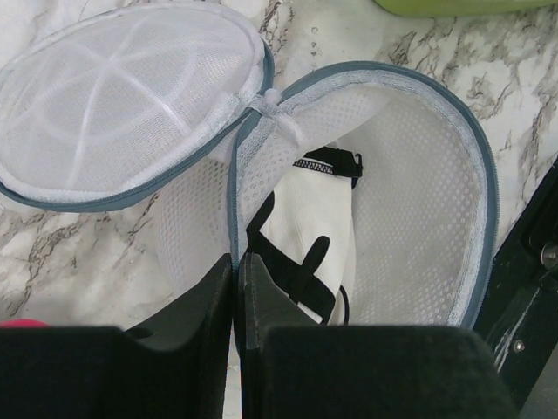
Quick one: the laundry bag @ [424, 201] or the point at [364, 18], which is farther out from the camera? Reply in plain English. -> Probably the point at [364, 18].
Tell me the distance from the viewpoint to the point at [354, 45]. A rough figure will do. Reply in plain English. -> Somewhere near 13 inches.
Tell me how far into the scene the point at [366, 144] sits, measured from the camera. A rough figure will do. Reply in plain English. -> That's 9 inches.
How far back from the lens is the point at [348, 23]? A rough figure will do. Reply in plain English. -> Close to 13 inches.
What depth does the camera see the point at [243, 49] at? A rough figure will do. Reply in plain English. -> Looks like 7 inches.
I'd like the distance from the camera to the point at [165, 311]. A rough figure will do. Reply in plain English. -> The camera is 3 inches from the point at [165, 311].
Is the point at [452, 204] more distant from the camera than 4.2 inches? Yes or no? -> Yes.
